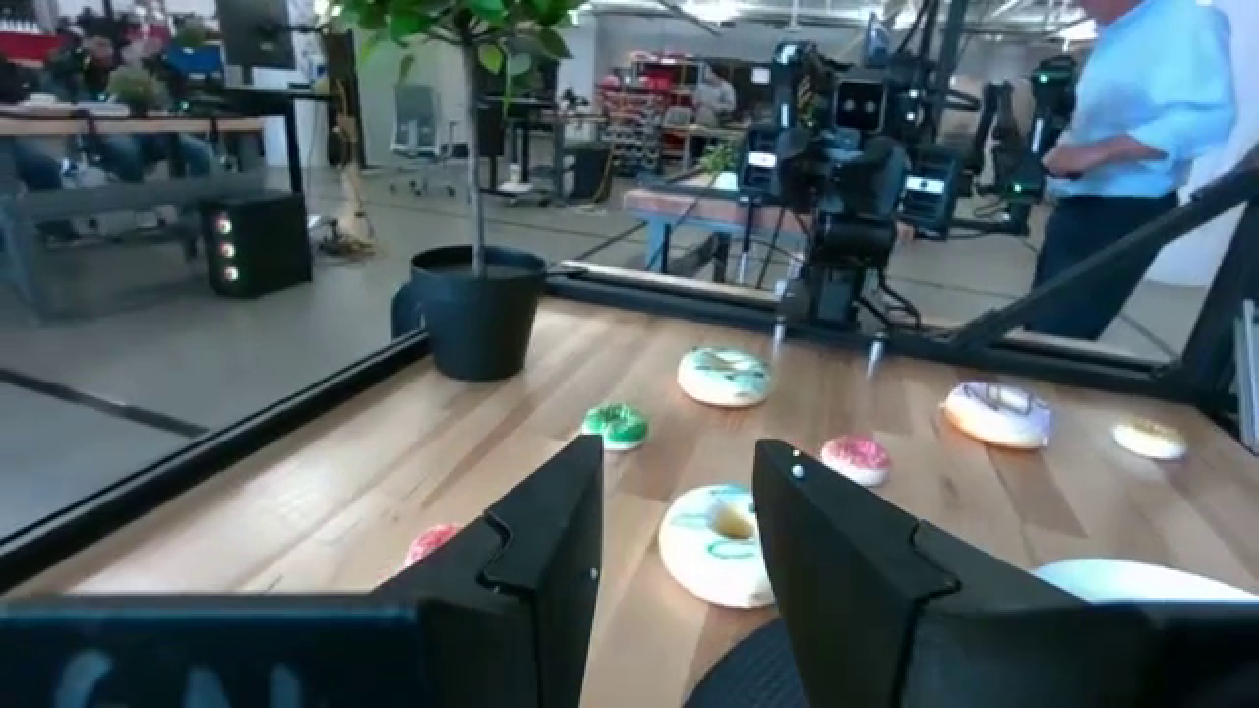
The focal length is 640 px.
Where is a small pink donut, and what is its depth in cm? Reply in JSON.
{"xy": [854, 455], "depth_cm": 46.9}
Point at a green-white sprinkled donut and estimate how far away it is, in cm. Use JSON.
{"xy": [610, 419], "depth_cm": 49.2}
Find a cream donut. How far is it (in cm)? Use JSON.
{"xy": [711, 537], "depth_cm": 34.3}
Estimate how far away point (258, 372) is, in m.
2.539
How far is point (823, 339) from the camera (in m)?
0.733
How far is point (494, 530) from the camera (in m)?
0.070
